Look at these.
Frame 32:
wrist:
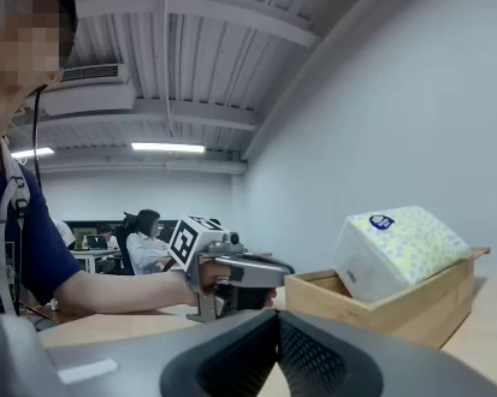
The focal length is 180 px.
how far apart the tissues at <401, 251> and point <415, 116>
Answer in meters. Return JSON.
{"estimate_m": 1.25}

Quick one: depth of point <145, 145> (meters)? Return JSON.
{"estimate_m": 3.20}

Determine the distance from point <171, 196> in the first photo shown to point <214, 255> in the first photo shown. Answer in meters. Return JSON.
{"estimate_m": 4.68}

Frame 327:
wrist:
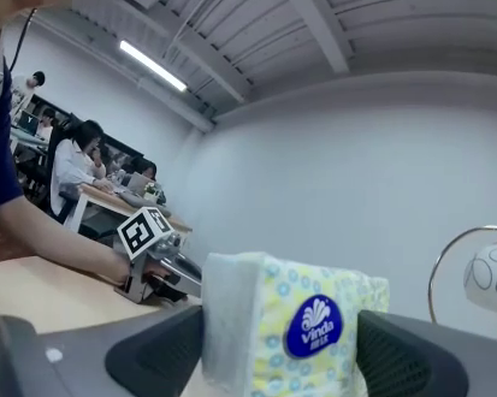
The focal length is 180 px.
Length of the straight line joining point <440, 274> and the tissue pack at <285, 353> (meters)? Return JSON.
{"estimate_m": 1.10}

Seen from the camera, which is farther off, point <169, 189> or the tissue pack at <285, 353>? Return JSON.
{"estimate": "point <169, 189>"}

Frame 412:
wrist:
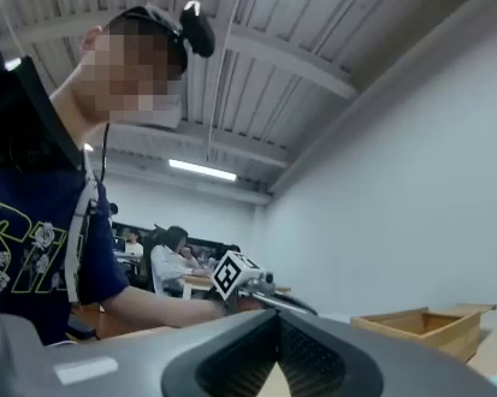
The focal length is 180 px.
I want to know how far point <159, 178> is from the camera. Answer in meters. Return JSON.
{"estimate_m": 4.56}

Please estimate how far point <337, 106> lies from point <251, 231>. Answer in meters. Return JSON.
{"estimate_m": 3.69}

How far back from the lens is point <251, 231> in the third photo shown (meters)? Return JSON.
{"estimate_m": 4.93}

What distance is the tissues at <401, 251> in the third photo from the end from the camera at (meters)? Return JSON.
{"estimate_m": 0.11}

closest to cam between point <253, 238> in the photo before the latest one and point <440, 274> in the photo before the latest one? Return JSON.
{"estimate": "point <440, 274> in the photo before the latest one"}

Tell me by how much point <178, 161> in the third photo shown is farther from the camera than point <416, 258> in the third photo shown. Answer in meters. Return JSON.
{"estimate_m": 2.67}

